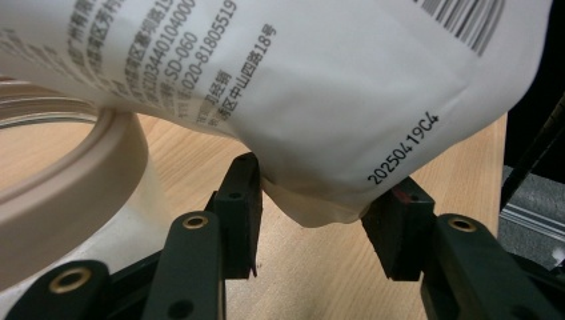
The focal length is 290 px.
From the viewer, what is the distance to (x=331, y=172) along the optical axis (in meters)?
0.069

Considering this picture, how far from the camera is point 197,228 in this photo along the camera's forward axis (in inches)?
2.51

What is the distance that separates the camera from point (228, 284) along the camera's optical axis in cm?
14.0

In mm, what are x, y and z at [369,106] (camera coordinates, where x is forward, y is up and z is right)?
(57, 11, 17)

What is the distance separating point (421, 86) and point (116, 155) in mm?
72

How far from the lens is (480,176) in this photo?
0.204m

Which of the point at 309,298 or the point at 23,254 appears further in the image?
the point at 309,298

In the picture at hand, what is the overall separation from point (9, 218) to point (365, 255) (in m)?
0.144

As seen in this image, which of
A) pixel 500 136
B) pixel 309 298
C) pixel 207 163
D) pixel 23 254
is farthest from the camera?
pixel 500 136

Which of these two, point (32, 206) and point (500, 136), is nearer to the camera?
point (32, 206)

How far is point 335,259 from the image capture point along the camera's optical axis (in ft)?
0.497

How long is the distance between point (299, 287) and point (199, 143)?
13.6 cm

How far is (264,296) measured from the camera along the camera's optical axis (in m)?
0.135

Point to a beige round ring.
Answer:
[72, 194]

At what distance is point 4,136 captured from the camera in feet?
0.745

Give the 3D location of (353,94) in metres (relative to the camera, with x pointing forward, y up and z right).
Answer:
(0.056, 0.013, 0.014)

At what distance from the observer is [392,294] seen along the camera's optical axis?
0.138 metres

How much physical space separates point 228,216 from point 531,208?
1.222 meters
